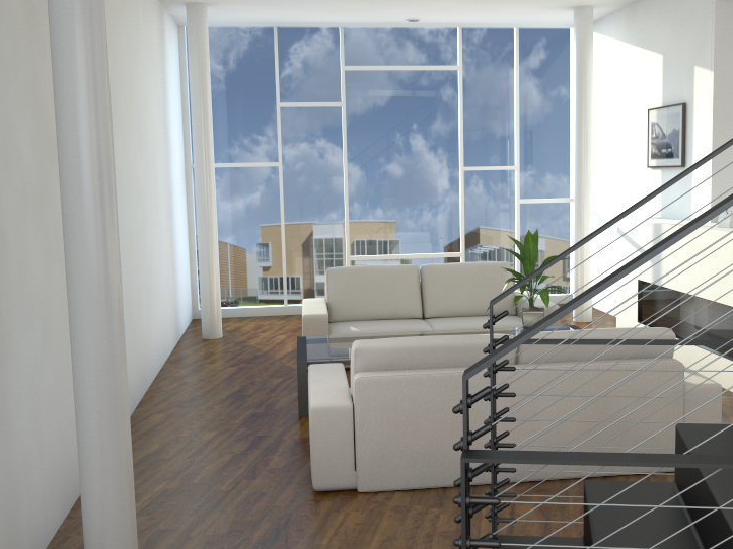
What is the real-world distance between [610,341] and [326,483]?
1.35 m

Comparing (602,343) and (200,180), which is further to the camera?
(200,180)

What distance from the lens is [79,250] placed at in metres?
2.53

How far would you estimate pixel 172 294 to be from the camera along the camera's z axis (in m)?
6.42

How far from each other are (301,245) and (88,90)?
5.25m

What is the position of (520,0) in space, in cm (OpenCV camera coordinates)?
(111, -197, 643)

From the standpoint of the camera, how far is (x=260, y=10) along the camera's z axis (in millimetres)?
6740

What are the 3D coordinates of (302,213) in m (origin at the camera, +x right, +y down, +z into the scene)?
(-0.54, -0.52, 7.70)

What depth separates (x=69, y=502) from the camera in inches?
130

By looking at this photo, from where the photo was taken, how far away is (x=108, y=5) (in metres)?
4.44

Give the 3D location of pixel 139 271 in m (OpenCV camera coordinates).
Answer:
(-1.25, -0.01, 5.03)

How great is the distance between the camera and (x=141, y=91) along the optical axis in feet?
17.5

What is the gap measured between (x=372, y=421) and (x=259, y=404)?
5.00ft

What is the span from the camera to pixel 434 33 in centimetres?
764

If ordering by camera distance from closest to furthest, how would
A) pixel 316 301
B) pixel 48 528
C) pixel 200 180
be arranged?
pixel 48 528, pixel 316 301, pixel 200 180

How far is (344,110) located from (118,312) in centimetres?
526

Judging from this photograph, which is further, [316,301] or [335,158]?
[335,158]

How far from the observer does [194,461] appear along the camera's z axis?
12.5 ft

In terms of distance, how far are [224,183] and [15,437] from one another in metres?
5.07

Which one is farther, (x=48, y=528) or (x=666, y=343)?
(x=48, y=528)

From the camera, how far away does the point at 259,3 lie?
6465 mm

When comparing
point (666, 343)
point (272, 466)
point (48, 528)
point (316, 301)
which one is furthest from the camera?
point (316, 301)

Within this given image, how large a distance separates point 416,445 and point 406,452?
5 cm
